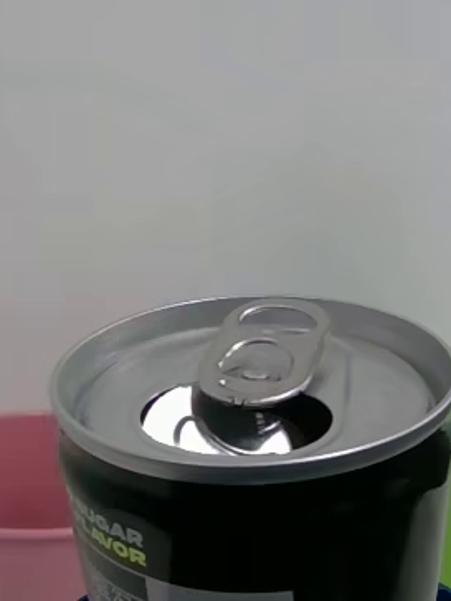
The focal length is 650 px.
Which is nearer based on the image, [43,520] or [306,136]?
[43,520]

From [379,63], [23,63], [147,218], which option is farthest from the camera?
[379,63]

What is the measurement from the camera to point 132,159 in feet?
1.513

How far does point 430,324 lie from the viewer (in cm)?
60.8

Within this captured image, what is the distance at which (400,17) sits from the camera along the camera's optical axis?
0.539 meters

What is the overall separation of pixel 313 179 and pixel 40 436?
0.283 metres

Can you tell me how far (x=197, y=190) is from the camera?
48.5 cm

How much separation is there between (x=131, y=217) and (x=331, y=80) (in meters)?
0.193

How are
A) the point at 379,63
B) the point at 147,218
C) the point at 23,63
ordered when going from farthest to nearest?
the point at 379,63 → the point at 147,218 → the point at 23,63

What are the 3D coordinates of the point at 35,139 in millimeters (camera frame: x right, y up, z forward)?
(-119, 100, 433)

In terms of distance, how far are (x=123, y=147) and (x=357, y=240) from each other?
8.31 inches

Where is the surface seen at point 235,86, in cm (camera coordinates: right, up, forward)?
(0.8, 15.2, 48.7)

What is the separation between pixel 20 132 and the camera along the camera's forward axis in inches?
16.90

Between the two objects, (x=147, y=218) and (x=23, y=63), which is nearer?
(x=23, y=63)

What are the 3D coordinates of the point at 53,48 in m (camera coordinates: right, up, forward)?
(-0.106, 0.155, 0.433)

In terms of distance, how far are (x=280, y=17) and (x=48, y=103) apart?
0.595ft

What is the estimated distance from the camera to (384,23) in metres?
0.534

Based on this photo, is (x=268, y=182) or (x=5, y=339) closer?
(x=5, y=339)

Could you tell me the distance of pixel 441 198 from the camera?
0.588 meters

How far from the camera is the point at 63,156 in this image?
1.450 ft

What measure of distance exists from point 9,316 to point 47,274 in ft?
0.121

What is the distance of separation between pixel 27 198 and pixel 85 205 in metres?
0.037

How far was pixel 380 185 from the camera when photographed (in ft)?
1.822
